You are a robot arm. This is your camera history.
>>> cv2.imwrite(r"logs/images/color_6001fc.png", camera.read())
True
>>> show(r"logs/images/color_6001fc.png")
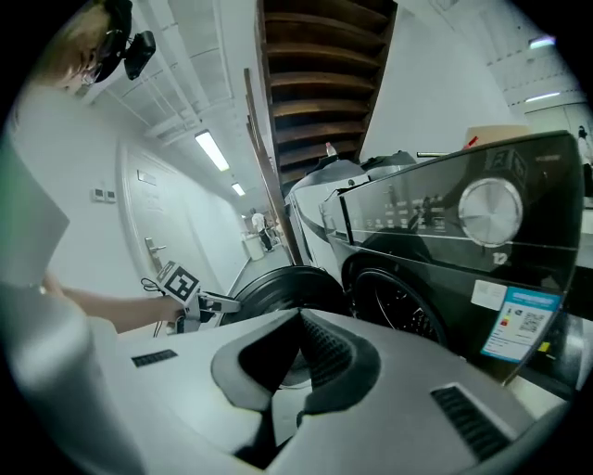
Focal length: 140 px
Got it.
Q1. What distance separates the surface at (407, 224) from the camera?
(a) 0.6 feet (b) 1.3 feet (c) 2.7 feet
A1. (a)

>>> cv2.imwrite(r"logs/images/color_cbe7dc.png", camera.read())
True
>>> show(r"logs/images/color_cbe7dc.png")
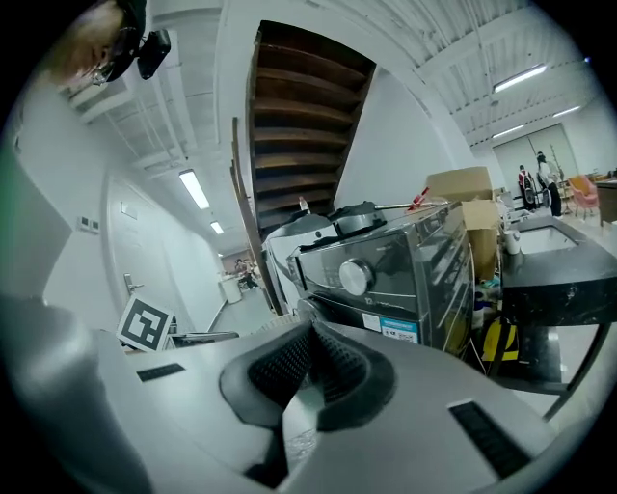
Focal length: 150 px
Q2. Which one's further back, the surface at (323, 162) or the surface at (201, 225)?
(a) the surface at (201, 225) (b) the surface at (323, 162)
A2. (a)

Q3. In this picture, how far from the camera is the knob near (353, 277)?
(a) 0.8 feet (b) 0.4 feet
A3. (a)

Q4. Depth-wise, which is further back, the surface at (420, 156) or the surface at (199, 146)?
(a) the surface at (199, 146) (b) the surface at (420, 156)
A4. (a)

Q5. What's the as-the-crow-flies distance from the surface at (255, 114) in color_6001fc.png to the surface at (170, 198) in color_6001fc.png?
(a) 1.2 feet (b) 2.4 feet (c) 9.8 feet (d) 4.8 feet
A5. (d)

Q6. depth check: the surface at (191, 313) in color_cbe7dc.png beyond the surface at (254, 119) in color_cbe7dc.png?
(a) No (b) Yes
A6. (b)

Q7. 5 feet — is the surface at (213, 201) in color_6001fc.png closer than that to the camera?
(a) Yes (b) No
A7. (b)

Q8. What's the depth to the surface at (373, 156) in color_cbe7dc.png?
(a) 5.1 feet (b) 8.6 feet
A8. (a)

